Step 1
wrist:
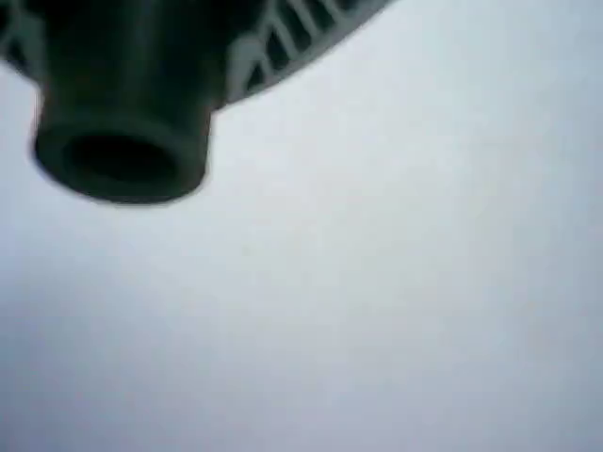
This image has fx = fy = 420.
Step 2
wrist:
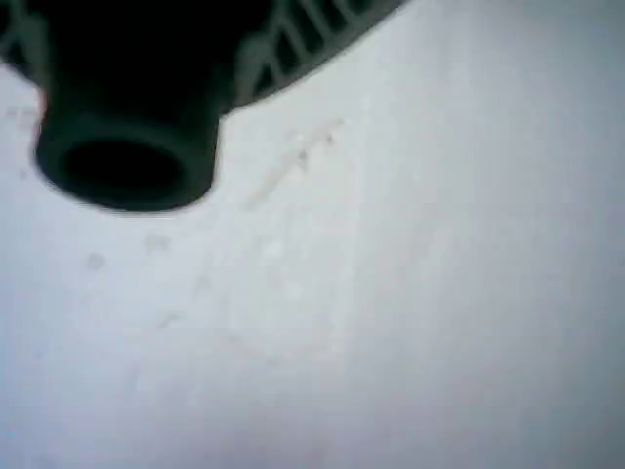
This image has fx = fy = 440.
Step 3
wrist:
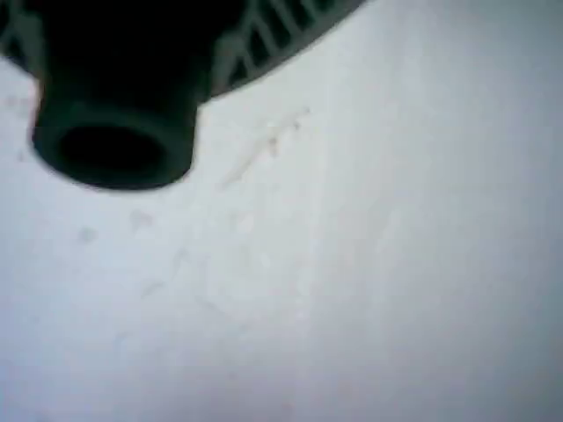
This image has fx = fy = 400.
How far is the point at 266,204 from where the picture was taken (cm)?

Measured from the camera, the point at 266,204 is 22.1 centimeters away.

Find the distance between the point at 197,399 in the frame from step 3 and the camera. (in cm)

From where the picture was taken, the point at 197,399 in the frame from step 3 is about 24.5 centimeters away.

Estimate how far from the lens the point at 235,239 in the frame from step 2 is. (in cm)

From where the picture was taken, the point at 235,239 in the frame from step 2 is about 22.1 centimeters away.

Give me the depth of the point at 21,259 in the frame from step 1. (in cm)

The point at 21,259 in the frame from step 1 sits 16.4 centimeters from the camera.

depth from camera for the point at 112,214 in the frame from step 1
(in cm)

From the lens, the point at 112,214 in the frame from step 1 is about 16.7 centimeters away.

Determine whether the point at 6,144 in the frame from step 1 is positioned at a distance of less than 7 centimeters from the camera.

No

